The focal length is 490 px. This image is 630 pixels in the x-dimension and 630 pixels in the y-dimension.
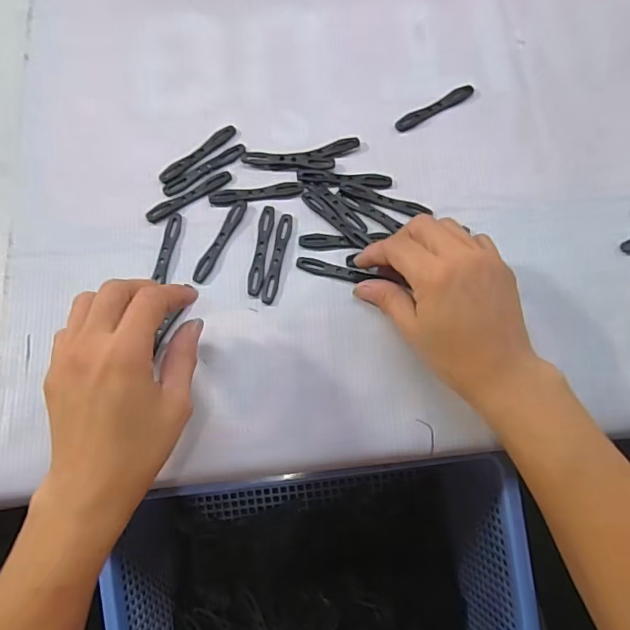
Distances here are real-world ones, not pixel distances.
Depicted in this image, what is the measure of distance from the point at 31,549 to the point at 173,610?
0.724ft

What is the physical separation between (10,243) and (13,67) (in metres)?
0.151

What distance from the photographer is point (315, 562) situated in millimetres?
413

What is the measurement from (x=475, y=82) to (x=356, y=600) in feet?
1.421

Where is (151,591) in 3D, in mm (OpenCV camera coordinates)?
(-135, 227, 371)

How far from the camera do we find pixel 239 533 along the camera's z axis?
422mm

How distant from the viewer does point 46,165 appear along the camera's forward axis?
370mm

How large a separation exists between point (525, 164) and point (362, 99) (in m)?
0.133

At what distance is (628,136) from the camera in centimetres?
40.2

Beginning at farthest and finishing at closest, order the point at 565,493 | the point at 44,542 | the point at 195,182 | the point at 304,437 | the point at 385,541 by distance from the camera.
the point at 385,541 > the point at 195,182 > the point at 304,437 > the point at 565,493 > the point at 44,542

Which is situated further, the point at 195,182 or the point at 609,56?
the point at 609,56

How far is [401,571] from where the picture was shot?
413mm

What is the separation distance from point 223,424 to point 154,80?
274 mm

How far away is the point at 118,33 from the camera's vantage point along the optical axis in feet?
1.364

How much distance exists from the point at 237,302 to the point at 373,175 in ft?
0.454

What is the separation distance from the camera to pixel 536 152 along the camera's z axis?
394 millimetres

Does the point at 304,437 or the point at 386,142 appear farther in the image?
the point at 386,142

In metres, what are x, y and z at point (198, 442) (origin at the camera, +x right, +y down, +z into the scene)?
(-0.076, 0.084, 0.306)

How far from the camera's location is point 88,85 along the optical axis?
1.303ft

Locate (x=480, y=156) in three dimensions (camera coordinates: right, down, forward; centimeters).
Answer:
(12.1, -11.3, 39.1)

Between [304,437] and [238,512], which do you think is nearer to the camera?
[304,437]

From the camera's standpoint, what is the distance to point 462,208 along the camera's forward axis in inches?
14.66

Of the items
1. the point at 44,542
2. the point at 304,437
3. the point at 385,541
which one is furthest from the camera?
the point at 385,541
